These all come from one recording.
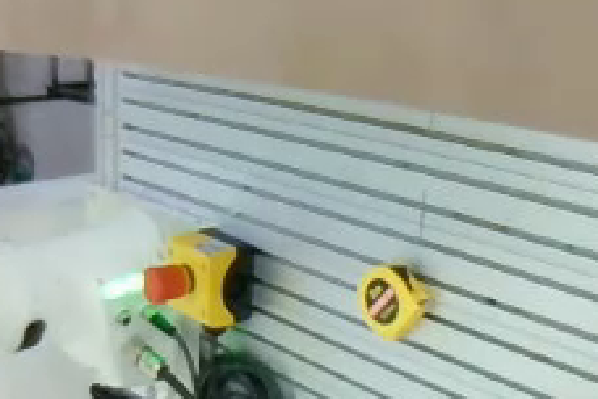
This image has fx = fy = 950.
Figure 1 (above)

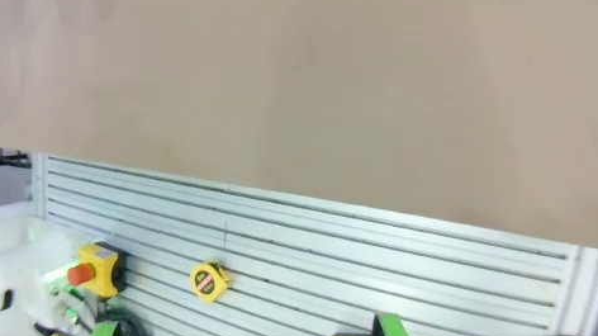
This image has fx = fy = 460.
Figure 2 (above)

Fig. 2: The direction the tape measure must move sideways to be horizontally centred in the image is right.
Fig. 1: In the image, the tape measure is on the right.
